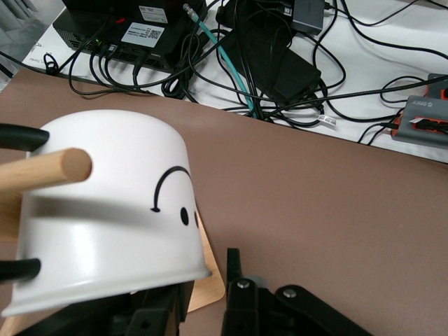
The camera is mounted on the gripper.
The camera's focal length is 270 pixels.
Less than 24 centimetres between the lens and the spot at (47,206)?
Yes

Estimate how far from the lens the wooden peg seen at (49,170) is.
The distance between the lens and the wooden peg seen at (49,170) is 7.2 centimetres.

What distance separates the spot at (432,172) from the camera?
In camera coordinates, the spot at (432,172) has a depth of 40.1 centimetres.

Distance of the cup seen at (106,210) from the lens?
Seen from the camera, the cup seen at (106,210) lies at a depth of 10.6 centimetres.

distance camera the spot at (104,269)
The camera is separated from the spot at (104,269) by 10.0 centimetres.

